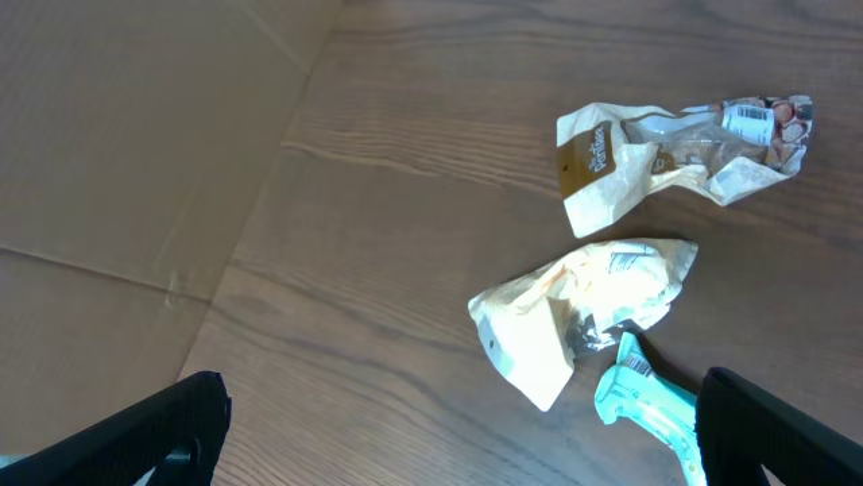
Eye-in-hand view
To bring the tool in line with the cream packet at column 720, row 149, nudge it right.
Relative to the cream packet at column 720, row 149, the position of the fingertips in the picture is lower.
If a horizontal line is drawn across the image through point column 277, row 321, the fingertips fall below it.
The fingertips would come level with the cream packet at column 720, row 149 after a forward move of 302mm.
